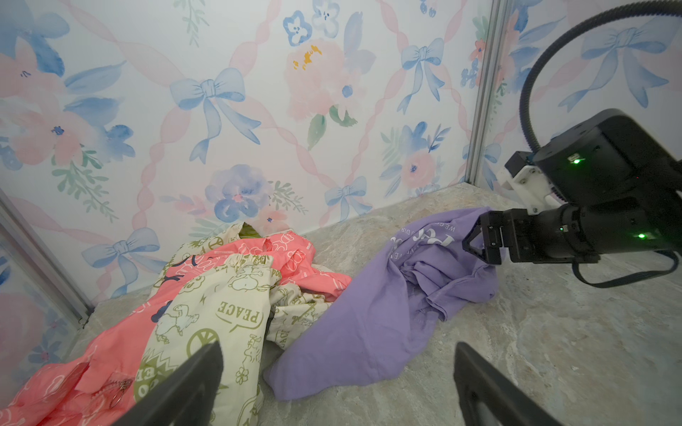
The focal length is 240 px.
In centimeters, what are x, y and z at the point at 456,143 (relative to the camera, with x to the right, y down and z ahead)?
(42.1, -24.1, 83.5)

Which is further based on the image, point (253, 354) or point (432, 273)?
point (432, 273)

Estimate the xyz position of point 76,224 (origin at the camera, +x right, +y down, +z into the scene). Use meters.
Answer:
(-0.537, 0.013, 0.492)

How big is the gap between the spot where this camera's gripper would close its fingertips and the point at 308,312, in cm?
26.7

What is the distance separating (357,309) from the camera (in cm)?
34.8

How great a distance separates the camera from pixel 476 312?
42.6 cm

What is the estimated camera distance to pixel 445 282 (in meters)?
0.441

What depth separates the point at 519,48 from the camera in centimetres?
67.2

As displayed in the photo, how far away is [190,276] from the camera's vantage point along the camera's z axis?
401 mm

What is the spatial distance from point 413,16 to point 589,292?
2.256ft

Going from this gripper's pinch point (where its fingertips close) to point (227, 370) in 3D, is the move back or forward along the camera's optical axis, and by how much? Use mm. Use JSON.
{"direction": "forward", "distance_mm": 156}

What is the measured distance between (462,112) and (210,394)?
92.8 centimetres

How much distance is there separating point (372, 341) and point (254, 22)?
601mm

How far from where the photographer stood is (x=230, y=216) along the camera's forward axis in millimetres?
613

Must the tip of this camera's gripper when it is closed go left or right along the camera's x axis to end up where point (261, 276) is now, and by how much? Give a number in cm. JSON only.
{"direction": "left", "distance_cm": 9.9}

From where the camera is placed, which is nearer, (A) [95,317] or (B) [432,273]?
(B) [432,273]

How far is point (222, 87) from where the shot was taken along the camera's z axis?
508mm

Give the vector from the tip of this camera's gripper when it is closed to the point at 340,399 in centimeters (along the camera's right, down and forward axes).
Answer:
(0.7, 18.6, 23.9)

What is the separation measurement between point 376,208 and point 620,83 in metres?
0.608

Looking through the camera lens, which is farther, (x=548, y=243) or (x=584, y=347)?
(x=584, y=347)

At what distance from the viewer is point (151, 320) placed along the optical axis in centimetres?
34.1

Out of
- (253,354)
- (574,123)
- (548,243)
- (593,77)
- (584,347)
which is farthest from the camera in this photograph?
(574,123)

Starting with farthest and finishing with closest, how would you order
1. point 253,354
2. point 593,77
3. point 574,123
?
1. point 574,123
2. point 593,77
3. point 253,354

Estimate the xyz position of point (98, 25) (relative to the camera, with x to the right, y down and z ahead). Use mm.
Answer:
(-403, -307, 405)

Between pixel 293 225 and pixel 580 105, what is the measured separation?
787 millimetres

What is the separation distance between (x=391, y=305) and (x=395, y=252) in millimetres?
114

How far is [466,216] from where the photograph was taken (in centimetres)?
53.2
